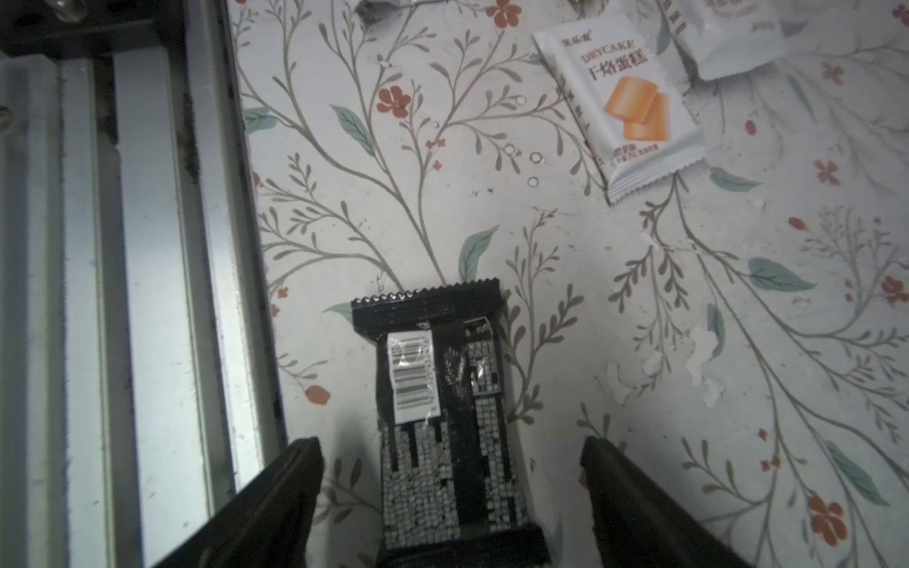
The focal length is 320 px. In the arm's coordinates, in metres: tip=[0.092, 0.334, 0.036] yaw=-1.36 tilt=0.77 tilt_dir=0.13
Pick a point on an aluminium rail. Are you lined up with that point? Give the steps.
Aluminium rail: at (147, 246)
Where the gripper would land if it went straight down: (450, 452)
Gap right in the picture ≈ -0.119 m
Gap up in the picture ≈ 0.067 m
Picture right, in the arm's axes = (cos(yaw), sin(yaw)) = (cos(-1.36), sin(-1.36)) = (0.209, -0.978)
Picture up, in the arm's axes = (-sin(yaw), cos(yaw)) = (0.978, 0.209)
Move = gap right × picture right + gap up × picture up = -0.119 × (0.209, -0.978) + 0.067 × (0.978, 0.209) = (0.041, 0.130) m
New position = tip + move = (0.092, 0.334) + (0.041, 0.130) = (0.133, 0.464) m
Distance to move = √(0.041² + 0.130²) = 0.136 m
Lined up (within 0.02 m)? 0.136 ≥ 0.02, so no
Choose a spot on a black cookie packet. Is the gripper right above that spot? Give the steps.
Black cookie packet: at (442, 418)
Where the gripper would land if it went straight down: (450, 452)
Gap right in the picture ≈ -0.002 m
Gap up in the picture ≈ 0.010 m
Picture right, in the arm's axes = (cos(yaw), sin(yaw)) = (cos(-1.36), sin(-1.36)) = (0.209, -0.978)
Picture up, in the arm's axes = (-sin(yaw), cos(yaw)) = (0.978, 0.209)
Move = gap right × picture right + gap up × picture up = -0.002 × (0.209, -0.978) + 0.010 × (0.978, 0.209) = (0.009, 0.004) m
New position = tip + move = (0.092, 0.334) + (0.009, 0.004) = (0.101, 0.338) m
Distance to move = √(0.009² + 0.004²) = 0.010 m
Lined up (within 0.02 m)? 0.010 < 0.02, so yes
